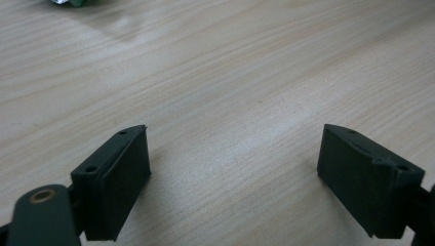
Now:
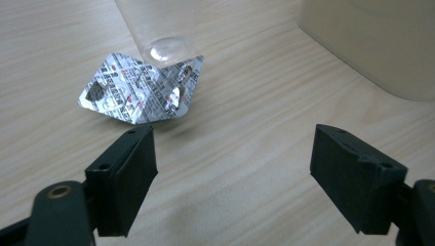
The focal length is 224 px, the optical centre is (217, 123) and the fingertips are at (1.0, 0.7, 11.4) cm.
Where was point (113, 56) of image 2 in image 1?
out of view
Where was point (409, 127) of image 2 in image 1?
[333, 9]
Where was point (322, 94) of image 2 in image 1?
out of view
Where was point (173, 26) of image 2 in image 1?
out of view
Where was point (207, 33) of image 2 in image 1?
out of view
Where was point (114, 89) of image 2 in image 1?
out of view
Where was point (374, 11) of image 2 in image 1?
out of view
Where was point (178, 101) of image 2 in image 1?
out of view
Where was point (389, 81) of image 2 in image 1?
out of view
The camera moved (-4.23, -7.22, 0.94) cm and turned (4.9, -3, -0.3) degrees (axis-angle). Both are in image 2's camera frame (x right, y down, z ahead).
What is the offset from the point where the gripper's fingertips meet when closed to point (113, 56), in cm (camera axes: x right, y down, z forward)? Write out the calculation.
In image 1: out of view, so can't triangulate
Depth by eye ≈ 17.5 cm
Right of the camera = (x − centre x) × depth / focal length = (113 − 217) × 17.5 / 224 = -8.1 cm
Down from the camera = (y − centre y) × depth / focal length = (56 − 123) × 17.5 / 224 = -5.2 cm
From the fingertips = (right, down, depth) − fingertips = (-8.1, -5.2, 17.5) − (1.0, 0.7, 11.4) = (-9.1, -5.9, 6.1) cm
If I closed now, would that point be between the fingertips? no
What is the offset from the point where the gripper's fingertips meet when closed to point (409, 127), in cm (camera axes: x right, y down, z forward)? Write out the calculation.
In image 1: (333, 9)
Lens distortion: small
With the camera's turn undone = (333, 9) rotated by (-4.9, 3, 0.3) degrees = (344, 30)
Disparity in y = 30 − 127 = -97 px
Pixels from centre = 30 − 123 = -93 px
Depth = (focal length × move down − pixels from centre × move ahead) / disparity = (224 × (-7.22) − (-93) × 0.94) / (-97) = (-1617.28 − (-87.42)) / (-97) = -1529.86 / (-97) = 15.8 cm
Right of the camera ≈ 13.8 cm
Down from the camera ≈ 0.3 cm
From the fingertips = (right, down, depth) − fingertips = (13.8, 0.3, 15.8) − (1.0, 0.7, 11.4) = (12.8, -0.4, 4.4) cm
If I closed now, would that point be between the fingertips? no
